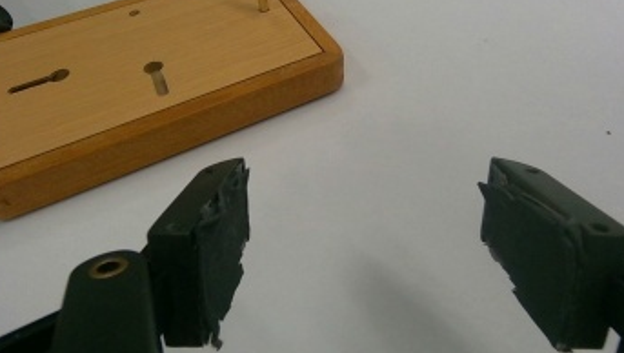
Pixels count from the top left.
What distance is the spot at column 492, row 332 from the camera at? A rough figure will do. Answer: 129 millimeters
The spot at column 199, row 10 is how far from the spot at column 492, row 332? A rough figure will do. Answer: 211 millimeters
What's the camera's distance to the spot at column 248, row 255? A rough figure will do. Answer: 154 millimeters
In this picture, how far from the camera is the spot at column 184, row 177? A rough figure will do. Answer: 181 millimeters
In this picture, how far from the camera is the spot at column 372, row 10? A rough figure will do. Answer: 248 millimeters
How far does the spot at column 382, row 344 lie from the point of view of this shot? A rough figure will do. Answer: 130 millimeters
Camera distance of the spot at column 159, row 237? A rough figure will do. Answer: 68 millimeters
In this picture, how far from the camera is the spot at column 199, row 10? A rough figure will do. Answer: 220 millimeters
